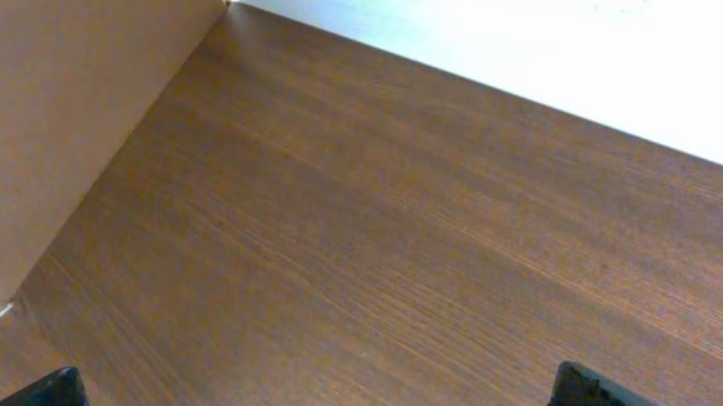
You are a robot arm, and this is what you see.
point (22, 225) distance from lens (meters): 0.453
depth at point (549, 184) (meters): 0.431
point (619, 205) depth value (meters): 0.415
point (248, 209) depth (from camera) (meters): 0.468
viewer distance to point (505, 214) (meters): 0.426
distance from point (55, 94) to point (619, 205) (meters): 0.515
